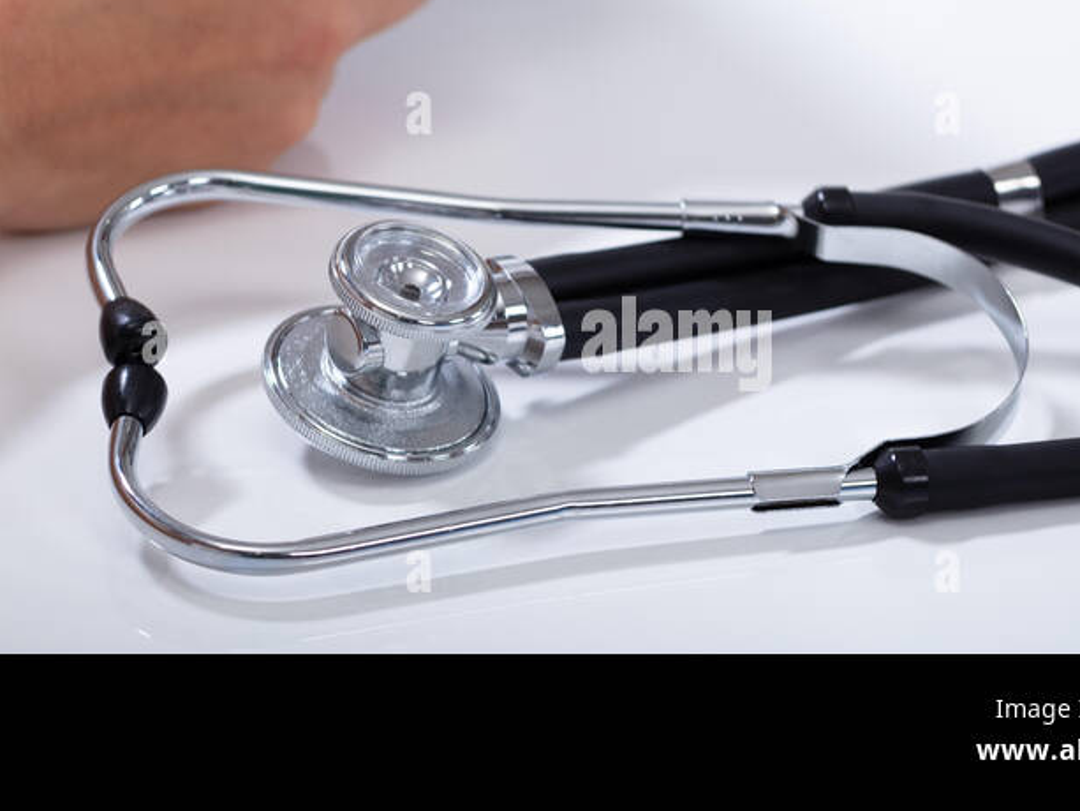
To grasp the stethoscope chest piece, what opening width is needed? Measure in centimeters. No need to be exact. Digits only. 5
